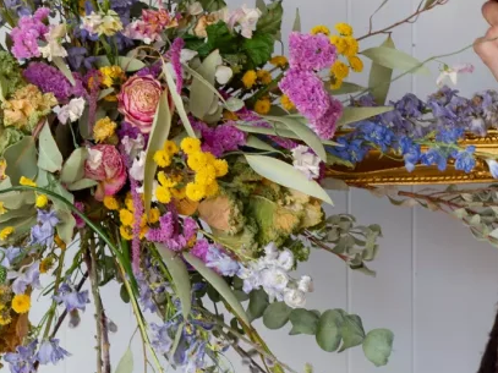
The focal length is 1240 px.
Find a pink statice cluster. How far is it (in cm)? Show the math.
Pixel: (312, 82)
Edge pixels: (302, 32), (322, 138)
Apparent span = sqrt((322 - 302)^2 + (138 - 32)^2) = 108 px
True span: about 9.2 cm
Depth = focal length * true span / apparent span = 1240 * 9.2 / 108 = 105.6 cm
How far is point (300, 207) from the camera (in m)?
1.104
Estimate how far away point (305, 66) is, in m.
1.060
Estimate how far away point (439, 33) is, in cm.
143.4
